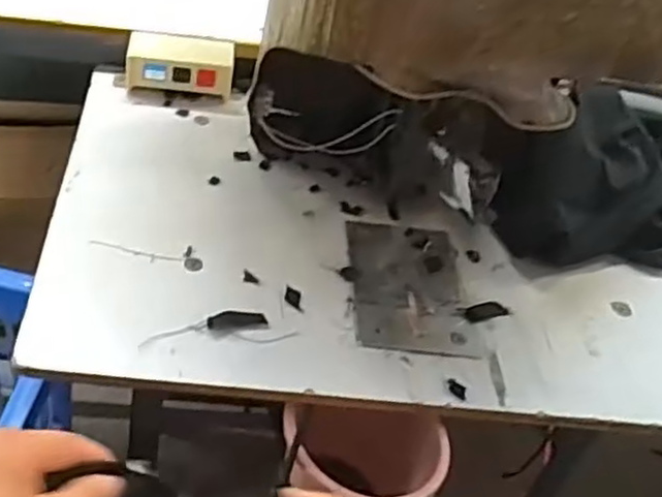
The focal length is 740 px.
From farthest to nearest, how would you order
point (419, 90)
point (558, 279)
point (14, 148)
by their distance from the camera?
point (14, 148) → point (558, 279) → point (419, 90)

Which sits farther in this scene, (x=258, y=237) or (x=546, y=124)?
(x=258, y=237)

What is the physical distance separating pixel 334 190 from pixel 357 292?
0.13 metres

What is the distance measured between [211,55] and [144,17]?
0.27 metres

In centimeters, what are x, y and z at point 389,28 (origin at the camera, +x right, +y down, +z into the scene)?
(3.3, -12.9, 44.3)

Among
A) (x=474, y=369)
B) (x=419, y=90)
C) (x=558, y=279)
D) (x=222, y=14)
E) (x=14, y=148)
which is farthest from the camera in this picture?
(x=14, y=148)

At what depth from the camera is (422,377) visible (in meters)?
0.57

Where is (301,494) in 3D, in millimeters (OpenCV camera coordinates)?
(-19, 147, 449)

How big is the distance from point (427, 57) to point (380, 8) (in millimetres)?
49

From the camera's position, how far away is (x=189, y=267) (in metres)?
0.60

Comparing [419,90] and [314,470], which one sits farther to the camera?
[314,470]

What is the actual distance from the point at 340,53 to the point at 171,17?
57.2cm

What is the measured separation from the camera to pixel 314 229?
0.65 m

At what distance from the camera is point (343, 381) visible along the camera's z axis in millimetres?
549

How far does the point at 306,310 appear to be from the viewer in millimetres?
589

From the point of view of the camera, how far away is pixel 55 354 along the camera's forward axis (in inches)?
19.82

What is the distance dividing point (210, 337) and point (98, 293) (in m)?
0.09

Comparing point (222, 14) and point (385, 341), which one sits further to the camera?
point (222, 14)

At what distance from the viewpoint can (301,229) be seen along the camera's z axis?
649 mm

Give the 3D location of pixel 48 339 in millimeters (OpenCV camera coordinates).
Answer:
(-203, 66, 510)

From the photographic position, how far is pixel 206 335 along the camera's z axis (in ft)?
1.80

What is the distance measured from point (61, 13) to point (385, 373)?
2.243 ft

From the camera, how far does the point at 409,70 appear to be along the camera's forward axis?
0.47 meters
